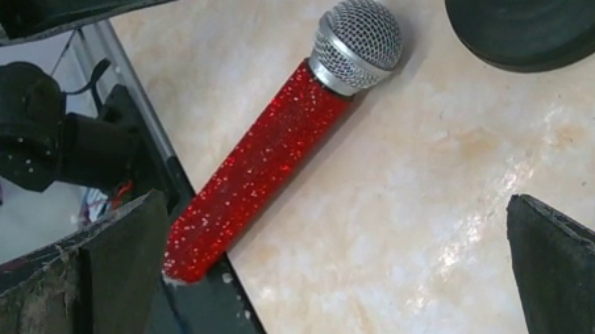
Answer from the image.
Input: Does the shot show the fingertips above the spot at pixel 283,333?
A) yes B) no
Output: A)
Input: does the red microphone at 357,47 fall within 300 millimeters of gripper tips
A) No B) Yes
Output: B)
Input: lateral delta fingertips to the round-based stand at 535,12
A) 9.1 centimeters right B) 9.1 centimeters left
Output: A)
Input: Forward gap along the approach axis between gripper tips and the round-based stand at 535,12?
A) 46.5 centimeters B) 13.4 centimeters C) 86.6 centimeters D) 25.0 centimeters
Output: B)
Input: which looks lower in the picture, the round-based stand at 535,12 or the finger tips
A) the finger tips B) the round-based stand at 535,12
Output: A)
